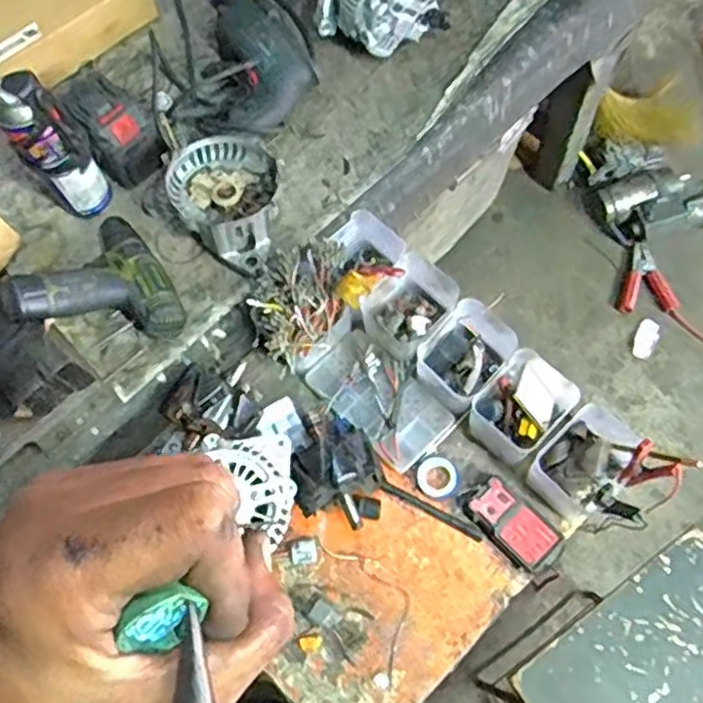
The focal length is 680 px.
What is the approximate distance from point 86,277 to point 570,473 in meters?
0.61

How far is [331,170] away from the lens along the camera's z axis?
924 millimetres

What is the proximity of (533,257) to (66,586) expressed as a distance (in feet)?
4.78

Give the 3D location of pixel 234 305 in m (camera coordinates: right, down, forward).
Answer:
(-0.146, -0.058, 0.858)

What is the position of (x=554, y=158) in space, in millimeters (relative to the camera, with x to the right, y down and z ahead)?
(422, -402, 1427)

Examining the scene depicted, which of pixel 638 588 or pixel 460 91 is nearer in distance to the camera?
pixel 638 588

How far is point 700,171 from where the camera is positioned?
1.46 meters

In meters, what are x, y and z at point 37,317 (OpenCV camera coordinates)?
(-0.340, -0.036, 0.741)

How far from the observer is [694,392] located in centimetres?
138.8

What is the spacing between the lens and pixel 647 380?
140.2 centimetres

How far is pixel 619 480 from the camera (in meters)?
0.74

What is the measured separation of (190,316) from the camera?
85.4cm

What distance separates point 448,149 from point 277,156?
0.24 meters

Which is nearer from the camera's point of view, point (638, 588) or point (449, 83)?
point (638, 588)

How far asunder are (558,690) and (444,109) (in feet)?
2.41

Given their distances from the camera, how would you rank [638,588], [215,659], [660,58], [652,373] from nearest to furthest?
1. [215,659]
2. [638,588]
3. [652,373]
4. [660,58]

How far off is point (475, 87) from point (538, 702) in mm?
781

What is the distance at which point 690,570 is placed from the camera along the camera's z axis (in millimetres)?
774

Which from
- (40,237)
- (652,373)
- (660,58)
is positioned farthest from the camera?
(660,58)

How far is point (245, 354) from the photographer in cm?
89.7

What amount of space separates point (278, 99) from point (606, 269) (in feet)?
2.90

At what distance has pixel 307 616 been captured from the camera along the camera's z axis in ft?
2.60
